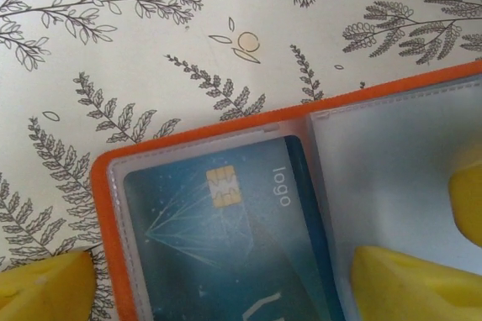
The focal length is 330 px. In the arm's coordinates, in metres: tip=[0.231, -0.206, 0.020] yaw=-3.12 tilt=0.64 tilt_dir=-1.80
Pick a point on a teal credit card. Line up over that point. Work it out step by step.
Teal credit card: pixel (221, 238)
Going straight down, the gripper lands at: (221, 265)
Offset right in the picture ≈ -0.001 m
Offset up in the picture ≈ 0.008 m
Picture right, in the arm's axes = (cos(yaw), sin(yaw)) = (cos(-3.12), sin(-3.12)) = (-1.000, -0.022)
Picture up, in the arm's axes = (-sin(yaw), cos(yaw)) = (0.022, -1.000)
Move = offset right × picture right + offset up × picture up = -0.001 × (-1.000, -0.022) + 0.008 × (0.022, -1.000) = (0.001, -0.008) m
Target = tip + move = (0.231, -0.206) + (0.001, -0.008) = (0.232, -0.214) m
Distance to move = √(0.001² + (-0.008)²) = 0.008 m
Lined up before the move (within 0.02 m)? 0.008 < 0.02, so yes
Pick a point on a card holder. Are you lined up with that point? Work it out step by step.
Card holder: pixel (105, 197)
Going straight down, the gripper lands at: (221, 265)
Offset right in the picture ≈ -0.034 m
Offset up in the picture ≈ 0.021 m
Picture right, in the arm's axes = (cos(yaw), sin(yaw)) = (cos(-3.12), sin(-3.12)) = (-1.000, -0.022)
Picture up, in the arm's axes = (-sin(yaw), cos(yaw)) = (0.022, -1.000)
Move = offset right × picture right + offset up × picture up = -0.034 × (-1.000, -0.022) + 0.021 × (0.022, -1.000) = (0.034, -0.020) m
Target = tip + move = (0.231, -0.206) + (0.034, -0.020) = (0.265, -0.226) m
Distance to move = √(0.034² + (-0.020)²) = 0.039 m
Lined up (within 0.02 m)? 0.039 ≥ 0.02, so no
